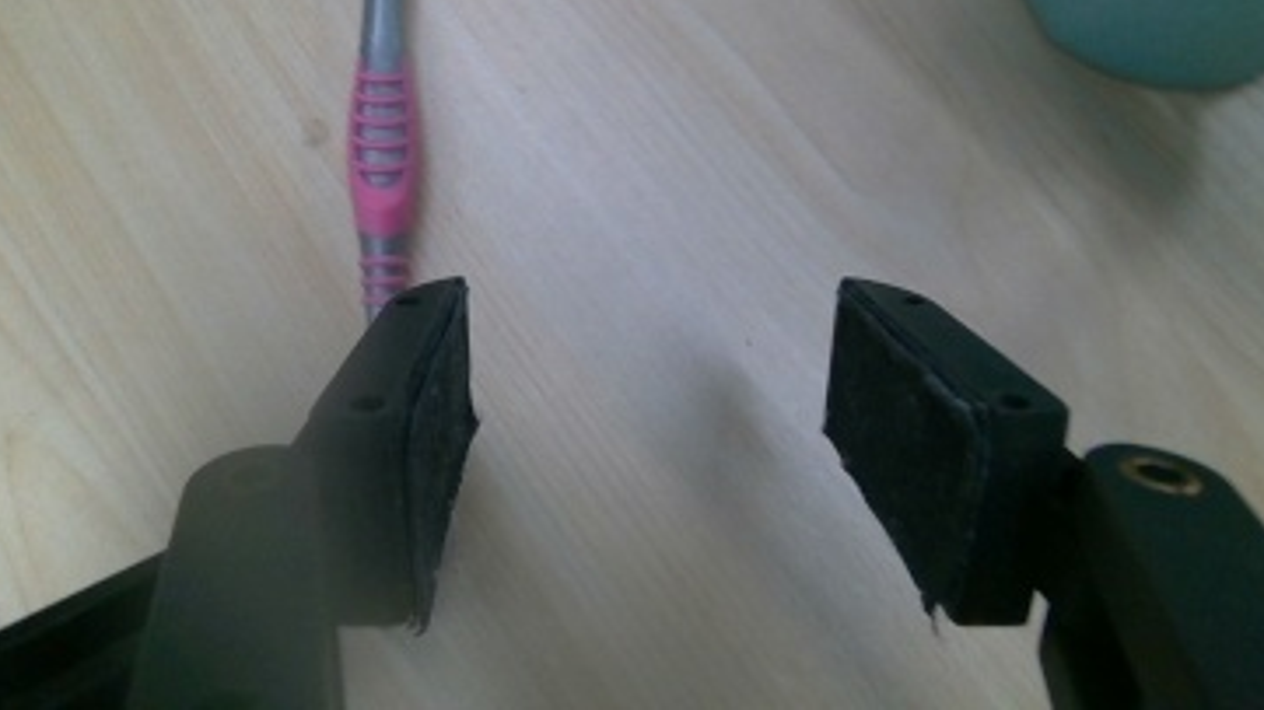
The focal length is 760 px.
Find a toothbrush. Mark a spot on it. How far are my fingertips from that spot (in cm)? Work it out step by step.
Where the fingertips would meet: at (643, 333), depth ≈ 11.2 cm
Toothbrush: at (379, 117), depth ≈ 14.8 cm
Ahead = object depth − fingertip depth = 14.8 − 11.2 = 3.6 cm
Right of the fingertips ≈ -4.8 cm
Down from the fingertips ≈ -4.0 cm
Total distance = √(ahead² + right² + down²) = √(3.6² + (-4.8)² + (-4.0)²) = 7.2 cm
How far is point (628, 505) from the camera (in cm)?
14.2
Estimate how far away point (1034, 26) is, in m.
0.161
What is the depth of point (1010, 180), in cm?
15.4
